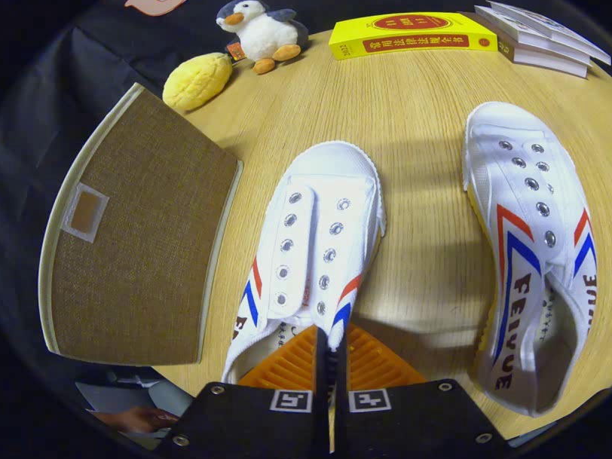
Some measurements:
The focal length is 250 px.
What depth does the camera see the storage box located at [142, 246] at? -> approx. 16 centimeters
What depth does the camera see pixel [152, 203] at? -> approx. 17 centimeters
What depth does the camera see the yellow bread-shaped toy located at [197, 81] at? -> approx. 37 centimeters
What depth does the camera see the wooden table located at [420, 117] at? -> approx. 20 centimeters
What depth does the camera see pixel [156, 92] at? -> approx. 75 centimeters
